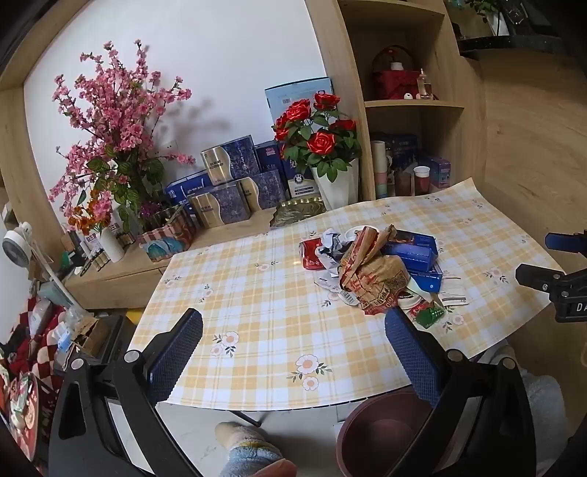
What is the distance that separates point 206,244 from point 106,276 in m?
0.684

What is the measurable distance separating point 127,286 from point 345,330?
3.495 feet

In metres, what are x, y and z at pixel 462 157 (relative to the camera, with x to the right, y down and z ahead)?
(0.667, -0.337, 0.648)

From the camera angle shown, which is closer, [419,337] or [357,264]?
[419,337]

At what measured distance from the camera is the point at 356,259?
37.0 centimetres

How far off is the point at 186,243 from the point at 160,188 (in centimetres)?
36.8

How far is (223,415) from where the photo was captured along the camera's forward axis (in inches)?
26.80

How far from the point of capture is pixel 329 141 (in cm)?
57.7

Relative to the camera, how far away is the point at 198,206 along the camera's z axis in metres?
0.914

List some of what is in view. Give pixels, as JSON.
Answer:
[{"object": "red can", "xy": [312, 253]}]

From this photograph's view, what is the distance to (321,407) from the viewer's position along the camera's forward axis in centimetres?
28.6

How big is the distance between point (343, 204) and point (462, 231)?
1.371 feet

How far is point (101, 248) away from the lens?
973 mm

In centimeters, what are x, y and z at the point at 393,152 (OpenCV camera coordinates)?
(45.7, -41.2, 88.4)

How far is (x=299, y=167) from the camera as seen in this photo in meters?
0.747

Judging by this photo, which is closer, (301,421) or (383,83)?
(301,421)

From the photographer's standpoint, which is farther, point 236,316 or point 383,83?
point 383,83

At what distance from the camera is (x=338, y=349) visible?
14.34 inches
